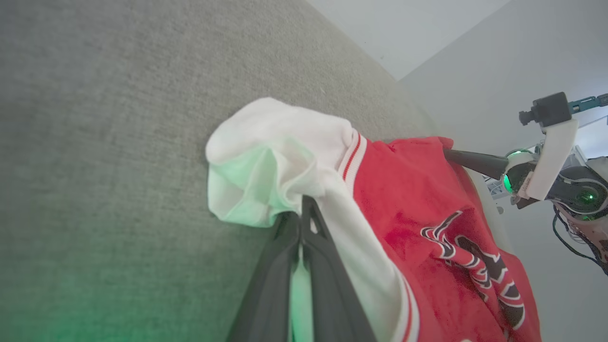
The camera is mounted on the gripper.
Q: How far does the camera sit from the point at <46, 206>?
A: around 5.9cm
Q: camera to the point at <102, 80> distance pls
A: around 8.0cm
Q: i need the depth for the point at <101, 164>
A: around 7.1cm
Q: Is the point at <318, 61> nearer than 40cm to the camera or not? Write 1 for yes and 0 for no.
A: 1
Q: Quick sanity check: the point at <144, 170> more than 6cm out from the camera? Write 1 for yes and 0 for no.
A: 1
